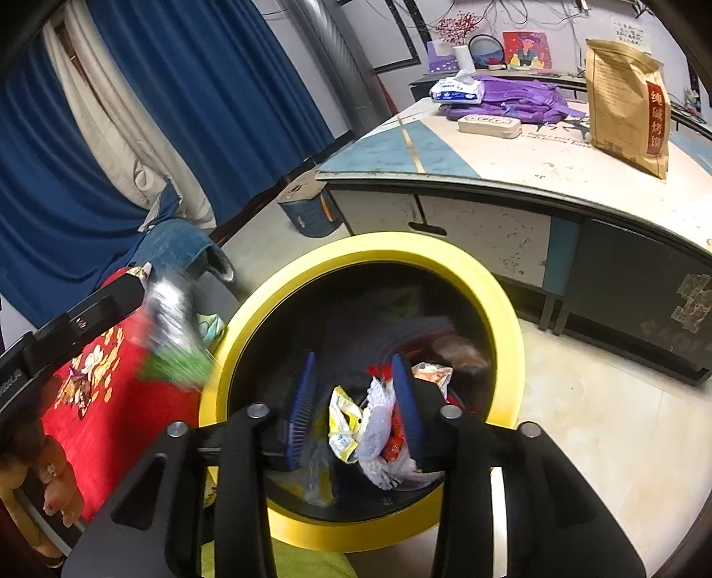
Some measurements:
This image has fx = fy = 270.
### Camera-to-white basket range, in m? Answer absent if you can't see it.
absent

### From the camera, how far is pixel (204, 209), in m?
1.61 metres

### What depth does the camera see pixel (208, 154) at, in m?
1.47 metres

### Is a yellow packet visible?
Yep

